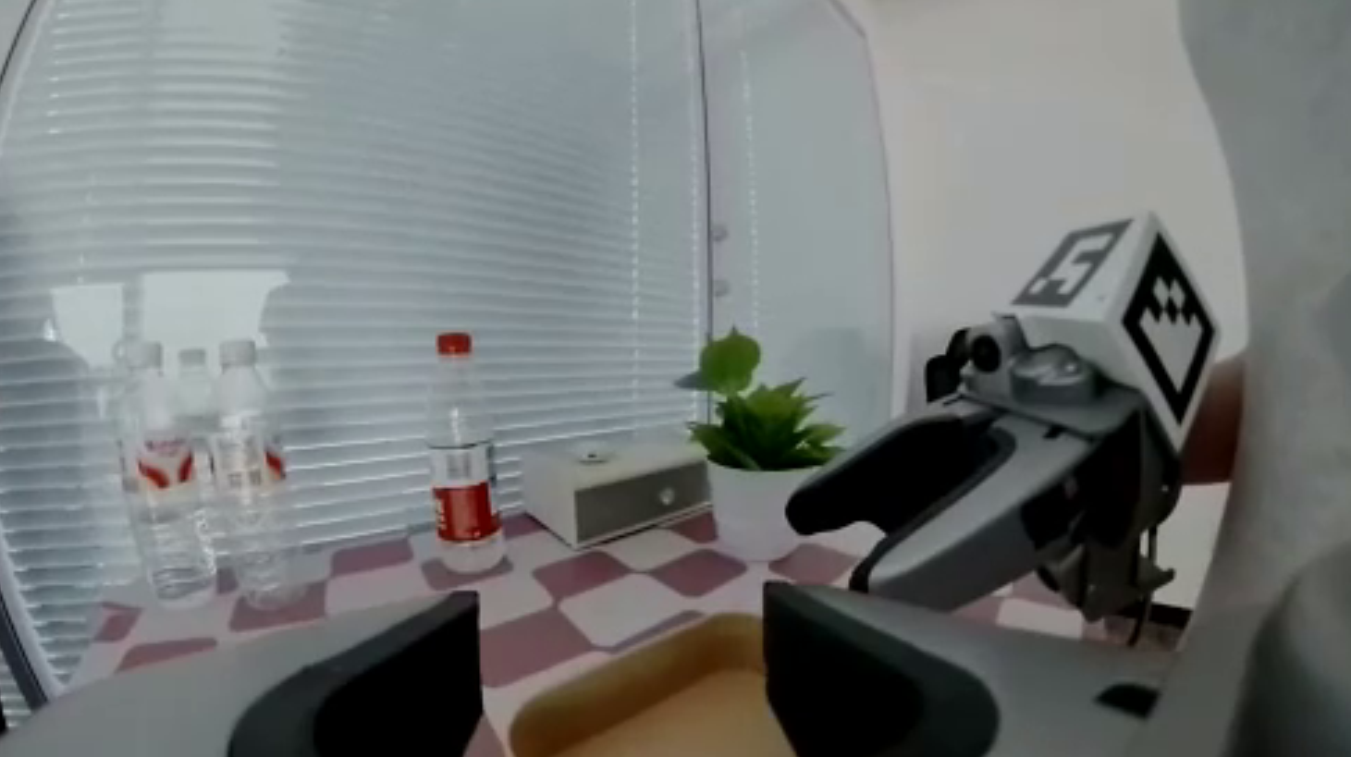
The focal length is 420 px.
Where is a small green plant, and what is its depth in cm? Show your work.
Location: (761, 431)
Edges: (720, 462), (782, 384)
Apparent span = √((782 − 720)² + (462 − 384)²) = 100 px
Actual span ≈ 9.2 cm
Depth = focal length × actual span ÷ apparent span = 420 × 9.2 ÷ 100 = 38.6 cm
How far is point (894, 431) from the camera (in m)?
0.187
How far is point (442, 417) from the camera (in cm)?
35.3
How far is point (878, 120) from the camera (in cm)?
127.3
